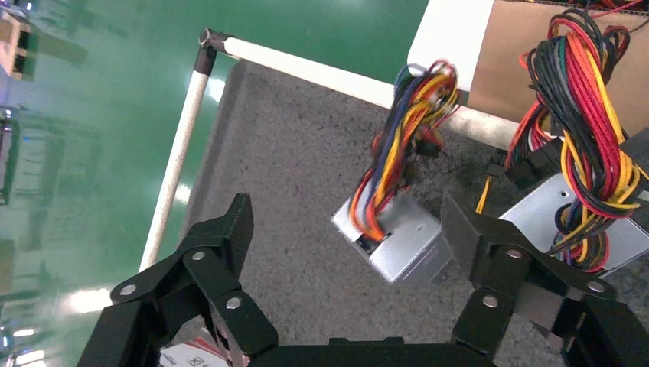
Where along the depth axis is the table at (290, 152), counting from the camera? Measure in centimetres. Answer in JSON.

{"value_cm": 58.4}

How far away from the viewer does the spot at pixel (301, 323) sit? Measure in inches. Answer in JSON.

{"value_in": 21.9}

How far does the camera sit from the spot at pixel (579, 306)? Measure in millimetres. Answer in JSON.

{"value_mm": 93}

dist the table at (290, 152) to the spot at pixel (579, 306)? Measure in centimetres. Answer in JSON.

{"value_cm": 51.7}

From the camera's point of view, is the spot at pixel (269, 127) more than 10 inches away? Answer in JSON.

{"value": true}

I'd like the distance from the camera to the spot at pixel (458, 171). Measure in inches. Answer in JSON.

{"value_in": 16.1}

